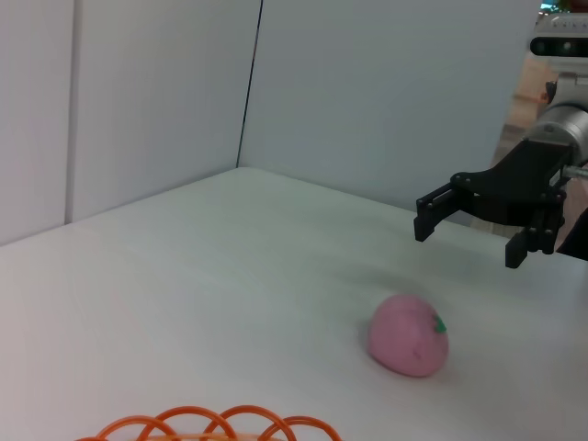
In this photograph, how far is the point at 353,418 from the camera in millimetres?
361

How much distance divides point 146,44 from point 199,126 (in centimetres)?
16.4

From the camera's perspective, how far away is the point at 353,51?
0.791 metres

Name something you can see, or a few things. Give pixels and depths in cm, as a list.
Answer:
- peach [409, 336]: 39.6 cm

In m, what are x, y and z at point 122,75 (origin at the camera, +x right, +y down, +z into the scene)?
(-0.169, -0.151, 0.577)

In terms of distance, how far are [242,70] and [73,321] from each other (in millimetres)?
503

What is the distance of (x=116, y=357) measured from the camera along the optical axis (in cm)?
37.7

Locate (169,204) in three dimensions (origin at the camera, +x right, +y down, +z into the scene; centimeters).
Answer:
(-14.2, -2.2, 67.1)

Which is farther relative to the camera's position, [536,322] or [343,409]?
[536,322]

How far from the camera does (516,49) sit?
729 mm

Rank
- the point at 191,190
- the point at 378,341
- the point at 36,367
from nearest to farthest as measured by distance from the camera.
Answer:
1. the point at 36,367
2. the point at 378,341
3. the point at 191,190

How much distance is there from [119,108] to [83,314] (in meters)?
0.253

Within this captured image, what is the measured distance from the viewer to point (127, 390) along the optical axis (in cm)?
34.9

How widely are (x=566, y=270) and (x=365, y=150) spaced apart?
31.2 cm

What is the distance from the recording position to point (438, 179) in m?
0.805

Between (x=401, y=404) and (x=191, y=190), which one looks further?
(x=191, y=190)

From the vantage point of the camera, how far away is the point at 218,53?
73.7cm

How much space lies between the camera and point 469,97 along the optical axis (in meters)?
0.761
